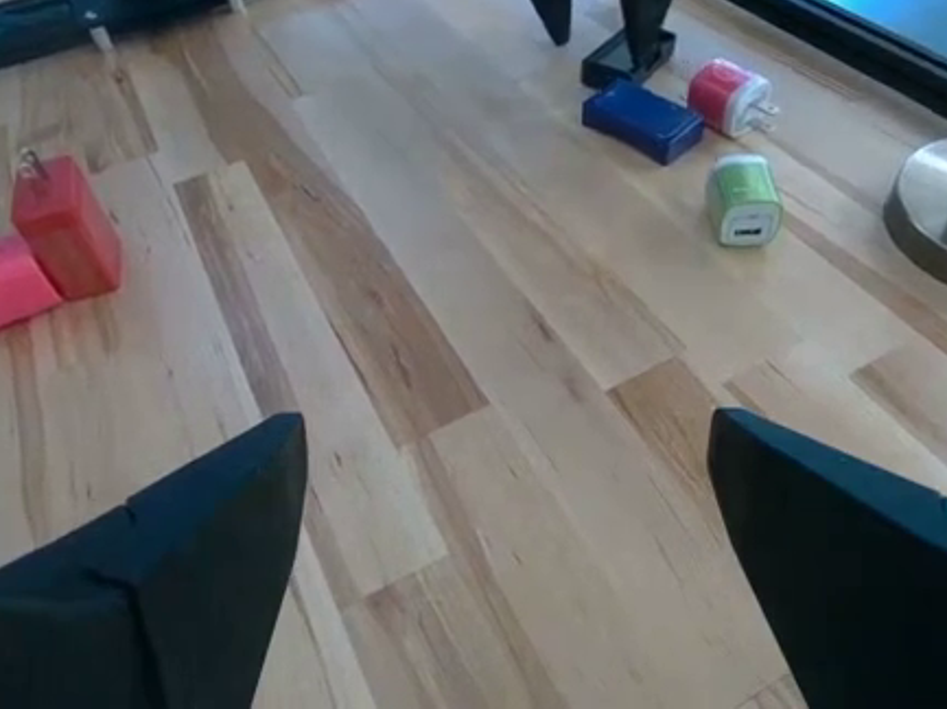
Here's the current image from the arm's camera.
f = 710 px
Estimate the camera's range to the red block at <64, 228>. Tell me briefly.
Roughly 0.330 m from the viewpoint.
Distance between end-effector fingertips and the blue block at <628, 114>? Tell me briefly.
My estimate: 0.331 m.
Is the red block at <64, 228> on the left or right of the gripper as seen in the photo? Tell me briefly.
The red block at <64, 228>? left.
